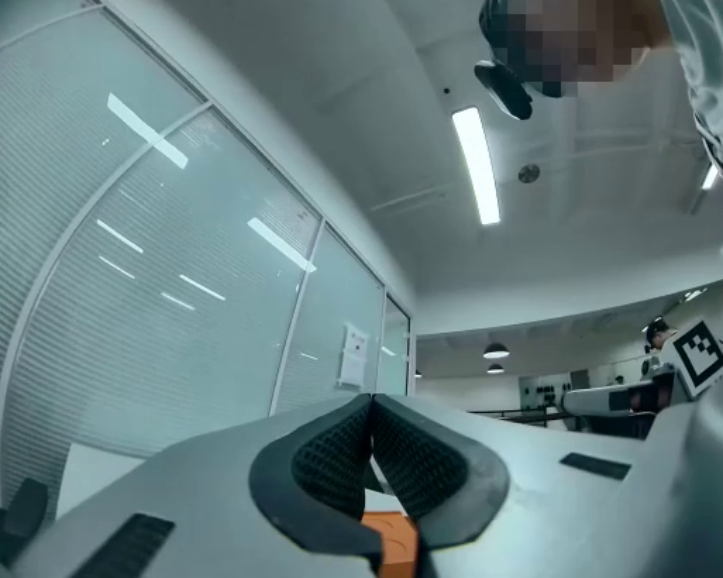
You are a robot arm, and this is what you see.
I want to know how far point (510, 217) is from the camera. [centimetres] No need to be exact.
~287 cm

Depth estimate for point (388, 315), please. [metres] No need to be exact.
~2.69 m

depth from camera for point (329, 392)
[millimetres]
~1461 mm

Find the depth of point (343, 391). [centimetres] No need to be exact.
~160 cm

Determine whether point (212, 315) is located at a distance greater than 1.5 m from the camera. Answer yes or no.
no

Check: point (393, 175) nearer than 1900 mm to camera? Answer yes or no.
no

